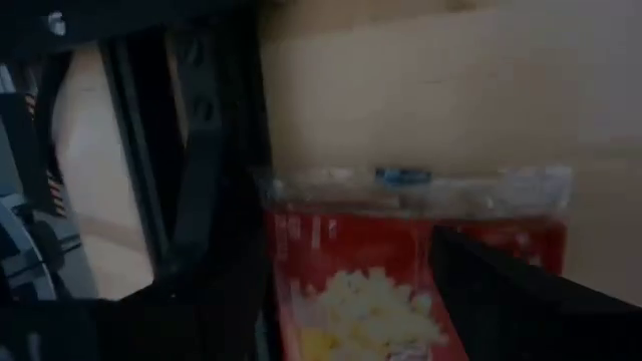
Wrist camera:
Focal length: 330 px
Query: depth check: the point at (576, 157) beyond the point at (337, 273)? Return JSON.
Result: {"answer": false}
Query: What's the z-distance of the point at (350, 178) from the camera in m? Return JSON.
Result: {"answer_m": 0.127}
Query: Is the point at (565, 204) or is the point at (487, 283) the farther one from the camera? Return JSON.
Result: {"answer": "point at (565, 204)"}
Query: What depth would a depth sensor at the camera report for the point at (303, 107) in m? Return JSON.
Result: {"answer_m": 0.131}
